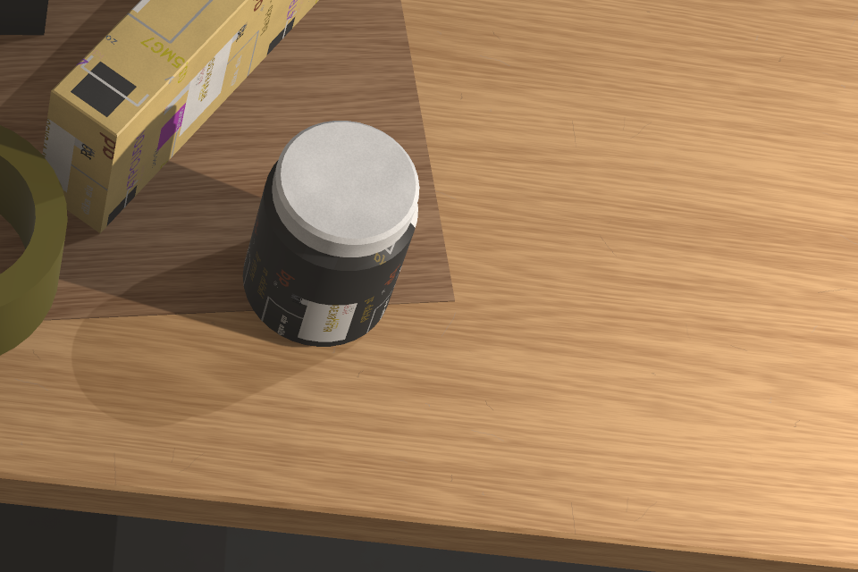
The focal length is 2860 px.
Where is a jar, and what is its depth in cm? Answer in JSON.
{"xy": [332, 233], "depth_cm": 123.9}
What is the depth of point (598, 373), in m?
1.34
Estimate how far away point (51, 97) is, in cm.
126.6
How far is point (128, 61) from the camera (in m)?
1.28
